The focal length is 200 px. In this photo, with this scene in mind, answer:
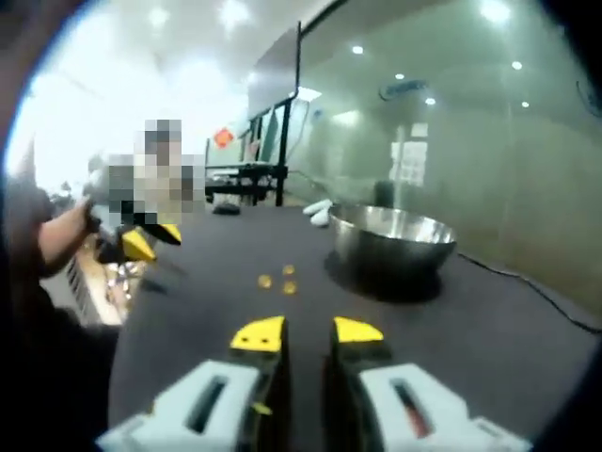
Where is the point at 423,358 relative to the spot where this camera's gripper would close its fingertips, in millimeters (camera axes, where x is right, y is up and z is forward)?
(95, -66, 3)

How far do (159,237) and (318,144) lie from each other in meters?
1.091

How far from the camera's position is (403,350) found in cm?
14.5

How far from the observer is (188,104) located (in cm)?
220.7

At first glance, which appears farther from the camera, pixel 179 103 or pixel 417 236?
pixel 179 103

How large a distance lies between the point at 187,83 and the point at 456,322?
368.0 centimetres

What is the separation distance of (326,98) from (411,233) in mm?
1024

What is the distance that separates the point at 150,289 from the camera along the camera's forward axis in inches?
7.25

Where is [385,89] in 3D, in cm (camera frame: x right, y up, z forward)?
(31.5, 57.0, 62.9)

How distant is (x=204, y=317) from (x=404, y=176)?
714mm

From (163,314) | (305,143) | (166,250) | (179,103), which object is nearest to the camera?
(163,314)

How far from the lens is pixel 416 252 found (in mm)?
184

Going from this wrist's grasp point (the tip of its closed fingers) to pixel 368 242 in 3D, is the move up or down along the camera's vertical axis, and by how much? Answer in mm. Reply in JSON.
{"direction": "up", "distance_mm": 39}

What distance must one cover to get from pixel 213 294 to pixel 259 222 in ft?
1.116

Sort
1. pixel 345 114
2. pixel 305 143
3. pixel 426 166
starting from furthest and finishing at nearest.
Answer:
pixel 305 143, pixel 345 114, pixel 426 166

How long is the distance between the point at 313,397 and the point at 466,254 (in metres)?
0.490

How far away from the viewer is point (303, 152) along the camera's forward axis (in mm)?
1306

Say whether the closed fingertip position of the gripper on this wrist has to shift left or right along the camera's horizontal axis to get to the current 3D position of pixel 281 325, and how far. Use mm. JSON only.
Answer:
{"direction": "left", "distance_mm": 26}

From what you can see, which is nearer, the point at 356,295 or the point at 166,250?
the point at 356,295

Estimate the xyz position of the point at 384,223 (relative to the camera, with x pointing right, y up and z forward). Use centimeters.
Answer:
(14.3, 0.8, 35.7)

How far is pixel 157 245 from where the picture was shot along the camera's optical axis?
1.023ft

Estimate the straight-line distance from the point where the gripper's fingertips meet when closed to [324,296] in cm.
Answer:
11.0

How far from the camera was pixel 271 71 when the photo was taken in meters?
0.700

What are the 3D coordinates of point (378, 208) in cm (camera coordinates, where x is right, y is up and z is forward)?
(13.5, 3.7, 36.6)

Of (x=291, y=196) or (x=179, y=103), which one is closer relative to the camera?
(x=291, y=196)

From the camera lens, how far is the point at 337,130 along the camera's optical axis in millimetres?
956

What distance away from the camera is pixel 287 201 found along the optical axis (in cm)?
154.0
